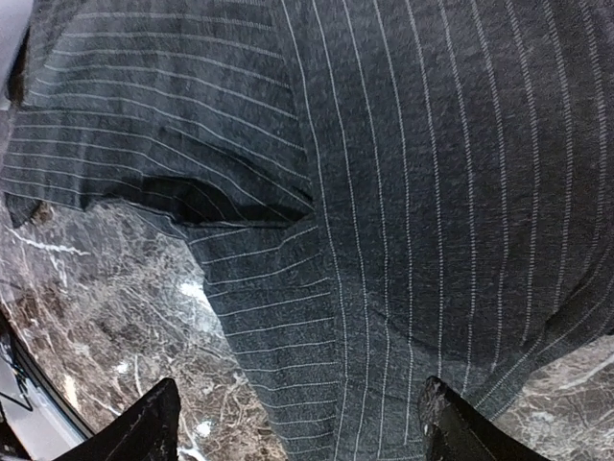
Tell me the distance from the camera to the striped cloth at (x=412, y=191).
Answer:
116 millimetres
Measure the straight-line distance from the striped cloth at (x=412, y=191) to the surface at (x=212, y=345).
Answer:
155 millimetres
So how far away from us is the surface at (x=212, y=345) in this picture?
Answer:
198 millimetres
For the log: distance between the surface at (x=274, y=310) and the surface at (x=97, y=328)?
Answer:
208 millimetres
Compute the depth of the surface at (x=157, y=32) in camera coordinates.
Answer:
139 millimetres
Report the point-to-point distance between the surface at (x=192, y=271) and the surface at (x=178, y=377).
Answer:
89 millimetres
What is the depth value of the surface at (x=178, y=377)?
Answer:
217 millimetres
